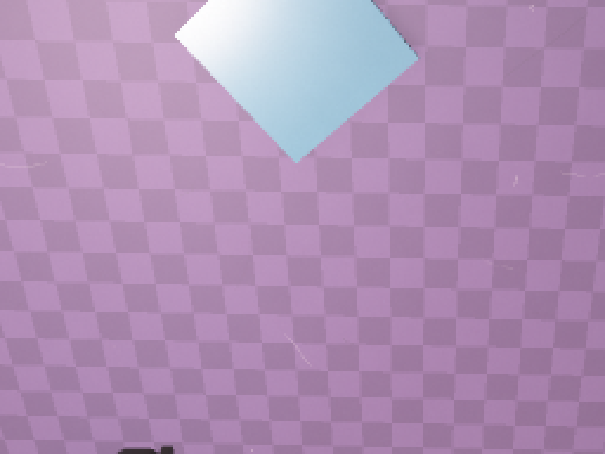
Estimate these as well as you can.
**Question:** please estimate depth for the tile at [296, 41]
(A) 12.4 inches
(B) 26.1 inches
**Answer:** (A)

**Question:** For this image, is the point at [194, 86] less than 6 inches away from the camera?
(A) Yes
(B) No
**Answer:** (B)

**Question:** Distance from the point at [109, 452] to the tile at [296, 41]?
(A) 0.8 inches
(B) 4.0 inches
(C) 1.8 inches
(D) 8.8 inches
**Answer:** (D)

